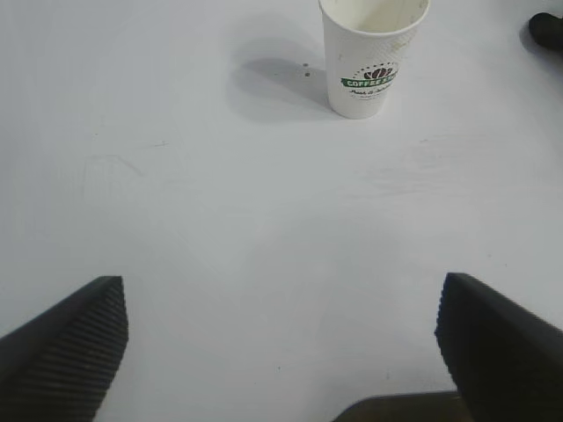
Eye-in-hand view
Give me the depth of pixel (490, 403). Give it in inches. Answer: 3.9 inches
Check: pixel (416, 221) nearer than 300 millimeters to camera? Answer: no
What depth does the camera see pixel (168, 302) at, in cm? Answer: 36.3 centimeters
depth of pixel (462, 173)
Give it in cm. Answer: 41.8 centimeters
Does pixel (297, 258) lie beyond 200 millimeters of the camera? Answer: yes
